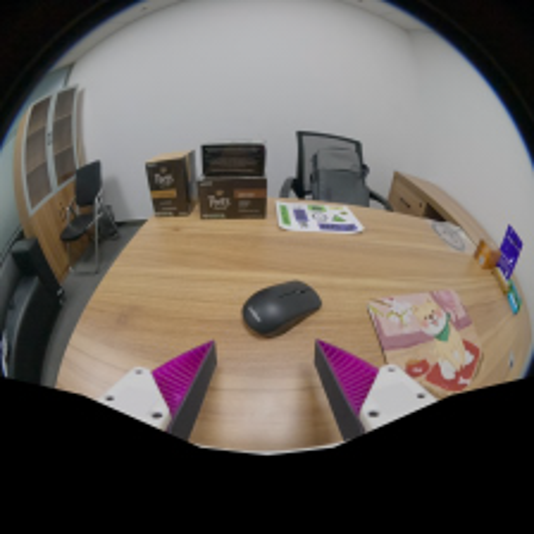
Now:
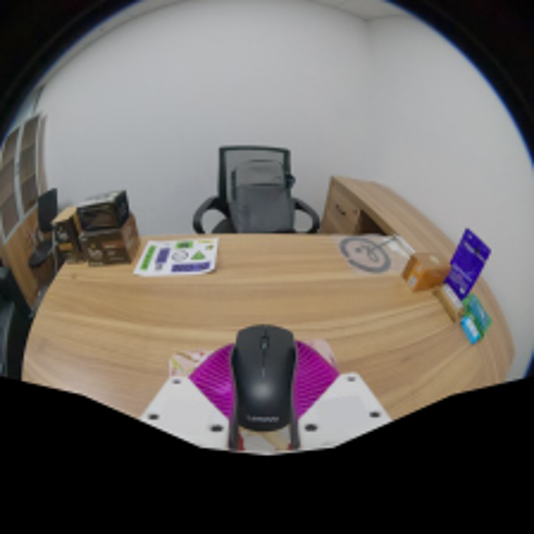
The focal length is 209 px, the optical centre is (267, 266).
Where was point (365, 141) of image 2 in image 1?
[417, 142]
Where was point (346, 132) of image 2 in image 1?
[402, 131]
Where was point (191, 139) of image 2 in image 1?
[259, 122]
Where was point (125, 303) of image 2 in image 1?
[283, 255]
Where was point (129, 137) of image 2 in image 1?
[190, 113]
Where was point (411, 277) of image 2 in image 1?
[480, 257]
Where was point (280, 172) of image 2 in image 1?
[356, 161]
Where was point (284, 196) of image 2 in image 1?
[361, 184]
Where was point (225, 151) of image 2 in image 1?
[302, 135]
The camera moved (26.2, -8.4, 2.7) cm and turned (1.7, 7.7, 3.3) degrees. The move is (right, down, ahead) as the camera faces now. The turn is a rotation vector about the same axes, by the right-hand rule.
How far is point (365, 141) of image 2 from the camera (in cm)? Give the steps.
Same point in image 1: (417, 142)
Lens distortion: too large to triangulate
Depth ≈ 135.2 cm
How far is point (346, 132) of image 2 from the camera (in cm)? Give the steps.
Same point in image 1: (402, 131)
Lens distortion: too large to triangulate
Depth ≈ 130.9 cm
